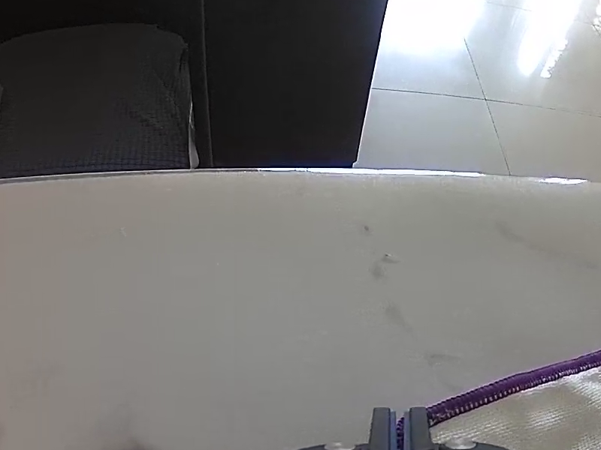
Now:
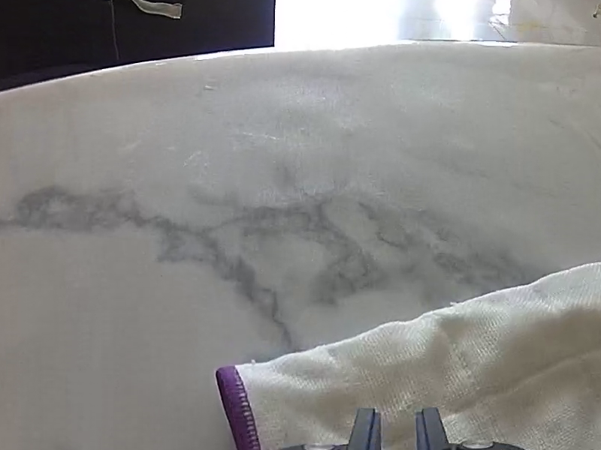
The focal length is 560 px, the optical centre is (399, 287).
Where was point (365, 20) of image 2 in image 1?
[463, 0]
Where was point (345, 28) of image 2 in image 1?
[441, 5]
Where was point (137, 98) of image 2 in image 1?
[274, 259]
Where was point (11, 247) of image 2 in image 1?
out of view
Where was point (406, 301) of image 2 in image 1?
out of view
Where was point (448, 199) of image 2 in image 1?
out of view
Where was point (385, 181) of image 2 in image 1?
out of view
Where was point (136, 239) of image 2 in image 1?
out of view
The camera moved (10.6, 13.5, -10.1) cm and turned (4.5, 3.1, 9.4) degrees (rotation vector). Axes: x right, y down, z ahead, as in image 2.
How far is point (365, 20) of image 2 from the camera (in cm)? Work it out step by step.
In image 1: (463, 0)
Lens distortion: too large to triangulate
Depth by eye ≈ 204.3 cm
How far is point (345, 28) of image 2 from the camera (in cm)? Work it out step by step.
In image 1: (441, 5)
Lens distortion: too large to triangulate
Depth by eye ≈ 197.6 cm
